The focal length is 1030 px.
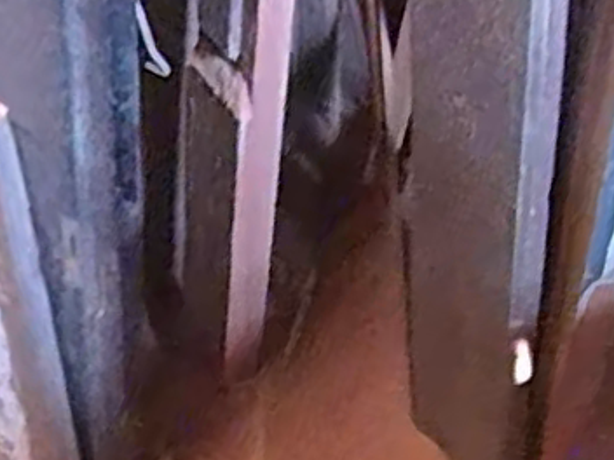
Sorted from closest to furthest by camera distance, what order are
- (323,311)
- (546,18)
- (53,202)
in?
(546,18)
(53,202)
(323,311)

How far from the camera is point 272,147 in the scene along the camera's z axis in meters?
1.05

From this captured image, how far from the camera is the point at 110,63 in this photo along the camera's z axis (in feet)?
2.63

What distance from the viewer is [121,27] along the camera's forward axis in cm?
78.1

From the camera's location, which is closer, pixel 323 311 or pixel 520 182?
pixel 520 182

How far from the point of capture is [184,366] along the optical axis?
1.22m

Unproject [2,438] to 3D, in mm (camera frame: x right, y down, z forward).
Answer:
(-318, 220, 1144)

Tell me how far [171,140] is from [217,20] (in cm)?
18.1

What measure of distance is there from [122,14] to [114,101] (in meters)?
0.08

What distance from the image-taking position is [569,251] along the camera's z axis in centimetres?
80.3

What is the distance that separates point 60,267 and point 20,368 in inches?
5.90

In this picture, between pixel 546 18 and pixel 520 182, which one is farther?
pixel 520 182

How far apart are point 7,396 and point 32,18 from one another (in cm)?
43.9

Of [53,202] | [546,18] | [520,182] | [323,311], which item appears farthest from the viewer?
[323,311]

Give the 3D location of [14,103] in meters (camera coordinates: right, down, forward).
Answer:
(-0.239, -0.105, 0.883)

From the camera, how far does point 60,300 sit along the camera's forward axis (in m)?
0.99

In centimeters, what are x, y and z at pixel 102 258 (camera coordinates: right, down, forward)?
(-18.0, 2.5, 94.7)

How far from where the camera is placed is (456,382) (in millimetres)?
970

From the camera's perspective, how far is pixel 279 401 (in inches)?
48.43

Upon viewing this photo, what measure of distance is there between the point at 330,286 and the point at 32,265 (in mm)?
378

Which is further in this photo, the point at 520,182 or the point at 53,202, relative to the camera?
the point at 53,202

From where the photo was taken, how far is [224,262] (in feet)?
3.79

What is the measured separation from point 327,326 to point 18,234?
15.90 inches
